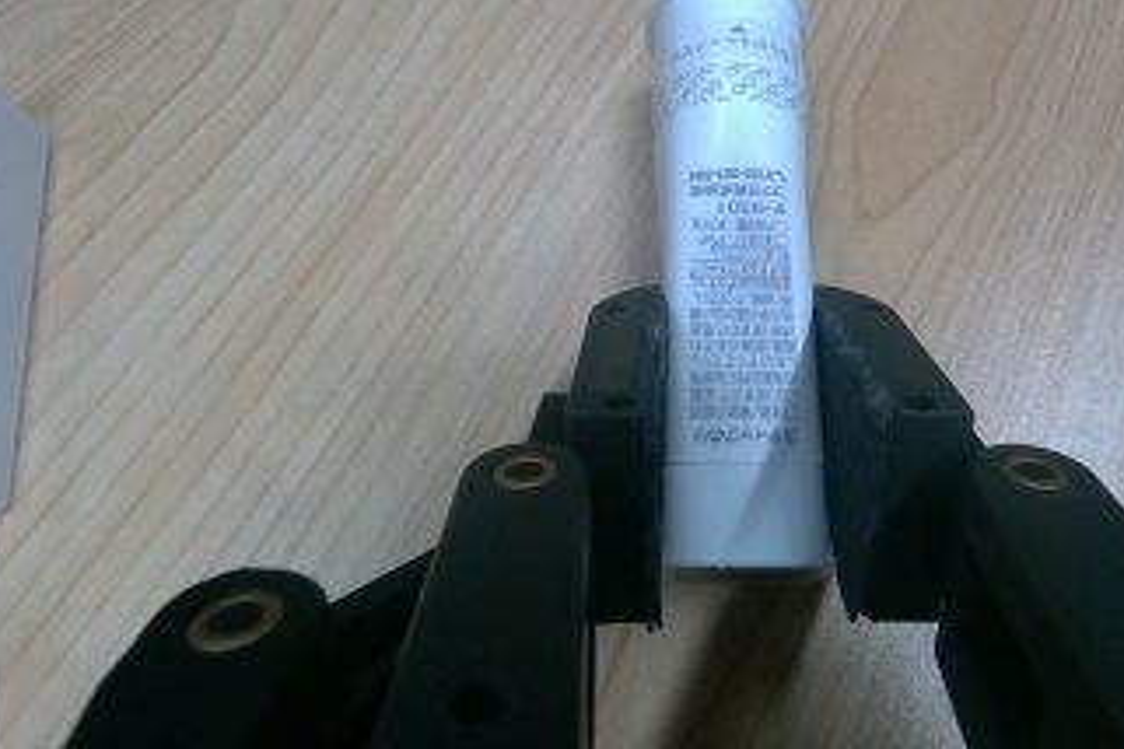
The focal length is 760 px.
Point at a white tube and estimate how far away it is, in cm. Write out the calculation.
Pixel: (744, 484)
Opposite edges: (667, 271), (811, 266)
Span in pixels = sqrt((811 - 667)^2 + (271 - 266)^2) = 144 px
Real span: about 1.8 cm
Distance = focal length * real span / span in pixels = 760 * 1.8 / 144 = 9.5 cm
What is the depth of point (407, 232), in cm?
12.8
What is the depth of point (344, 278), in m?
0.125
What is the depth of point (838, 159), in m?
0.131
